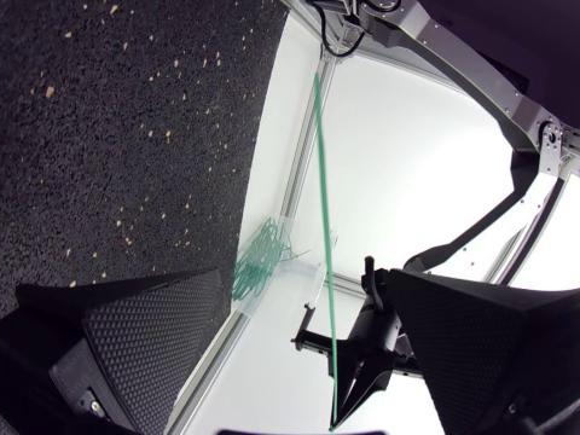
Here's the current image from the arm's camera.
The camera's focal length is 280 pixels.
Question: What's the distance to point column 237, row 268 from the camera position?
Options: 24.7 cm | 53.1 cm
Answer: 53.1 cm

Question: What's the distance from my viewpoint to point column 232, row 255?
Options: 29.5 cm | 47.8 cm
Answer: 47.8 cm

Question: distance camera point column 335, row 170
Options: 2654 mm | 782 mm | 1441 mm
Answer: 782 mm

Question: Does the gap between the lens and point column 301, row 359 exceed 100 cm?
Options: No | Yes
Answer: No

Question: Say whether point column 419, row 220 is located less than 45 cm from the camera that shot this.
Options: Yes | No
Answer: No

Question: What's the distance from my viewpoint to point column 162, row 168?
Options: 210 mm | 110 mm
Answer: 210 mm

